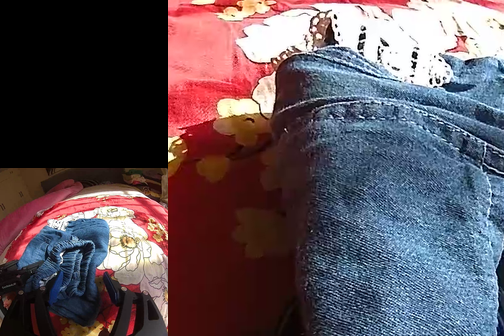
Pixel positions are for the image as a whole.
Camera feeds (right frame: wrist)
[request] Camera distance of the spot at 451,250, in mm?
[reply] about 85 millimetres
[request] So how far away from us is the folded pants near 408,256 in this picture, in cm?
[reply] about 8.1 centimetres
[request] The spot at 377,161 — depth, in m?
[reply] about 0.098 metres
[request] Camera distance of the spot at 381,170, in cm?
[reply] about 9.6 centimetres
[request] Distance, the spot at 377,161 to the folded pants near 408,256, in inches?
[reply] about 1.1 inches
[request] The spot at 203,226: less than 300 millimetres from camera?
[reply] yes
